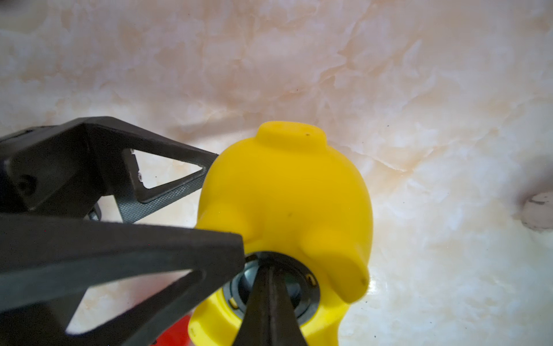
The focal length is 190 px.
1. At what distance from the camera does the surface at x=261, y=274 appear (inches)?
3.4 inches
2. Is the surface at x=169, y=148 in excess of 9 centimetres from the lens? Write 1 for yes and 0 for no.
1
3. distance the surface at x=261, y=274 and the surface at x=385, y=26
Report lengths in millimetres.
189 millimetres
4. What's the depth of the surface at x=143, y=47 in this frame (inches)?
7.3 inches
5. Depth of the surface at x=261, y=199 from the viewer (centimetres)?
8.6 centimetres
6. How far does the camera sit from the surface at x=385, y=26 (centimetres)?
15.3 centimetres
